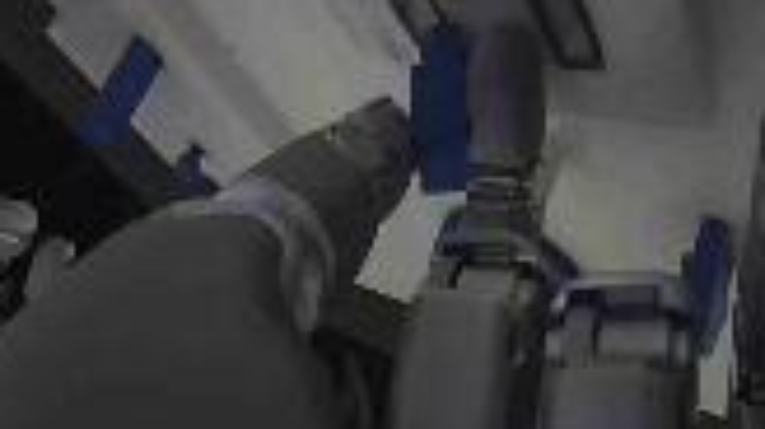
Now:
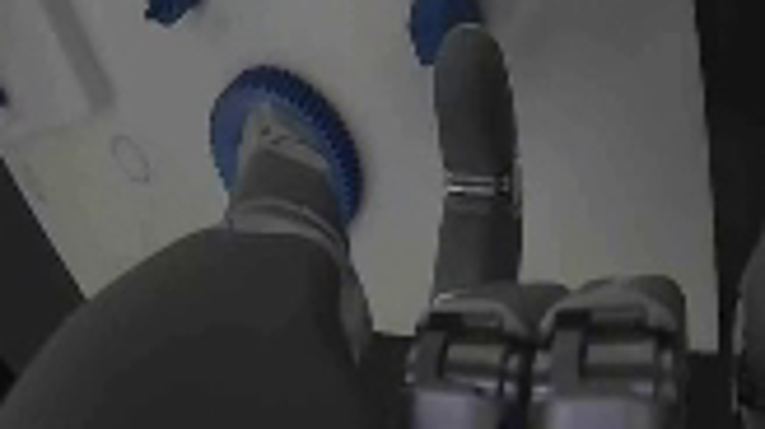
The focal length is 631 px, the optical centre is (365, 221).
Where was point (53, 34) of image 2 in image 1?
[262, 142]
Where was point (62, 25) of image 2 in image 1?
[270, 130]
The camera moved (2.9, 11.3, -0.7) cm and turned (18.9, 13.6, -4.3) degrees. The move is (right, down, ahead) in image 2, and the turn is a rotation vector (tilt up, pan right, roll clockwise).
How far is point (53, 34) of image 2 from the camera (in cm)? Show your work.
Match in image 1: (262, 142)
Lens distortion: too large to triangulate
Depth by eye ≈ 24.2 cm
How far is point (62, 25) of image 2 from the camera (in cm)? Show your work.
Match in image 1: (270, 130)
Lens distortion: too large to triangulate
Depth by eye ≈ 24.4 cm
